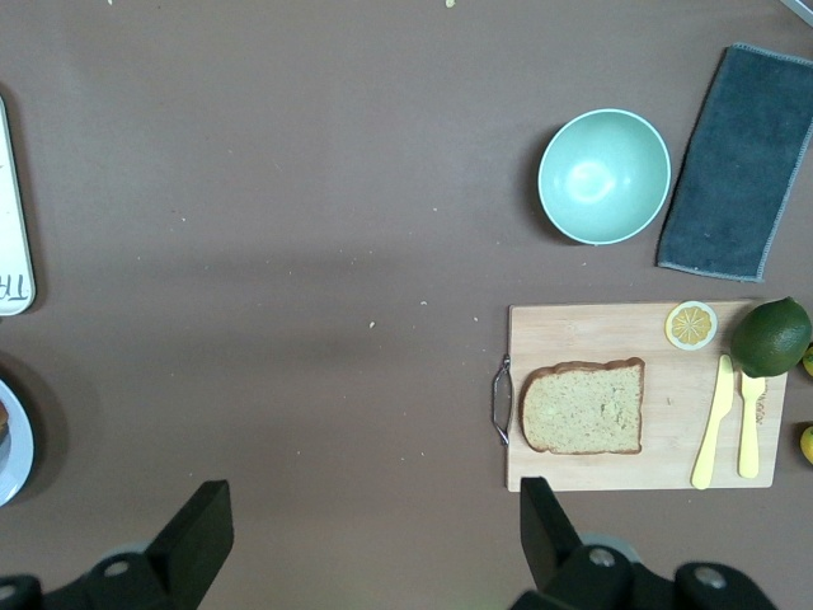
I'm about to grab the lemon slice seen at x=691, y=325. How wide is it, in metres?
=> 0.060 metres
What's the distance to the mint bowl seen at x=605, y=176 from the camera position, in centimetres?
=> 53.1 centimetres
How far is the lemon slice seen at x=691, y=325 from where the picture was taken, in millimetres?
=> 562 millimetres
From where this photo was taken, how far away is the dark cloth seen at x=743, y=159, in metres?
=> 0.533 metres
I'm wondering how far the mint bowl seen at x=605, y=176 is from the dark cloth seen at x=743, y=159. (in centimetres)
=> 15.5 centimetres
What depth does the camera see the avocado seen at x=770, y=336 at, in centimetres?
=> 50.8 centimetres
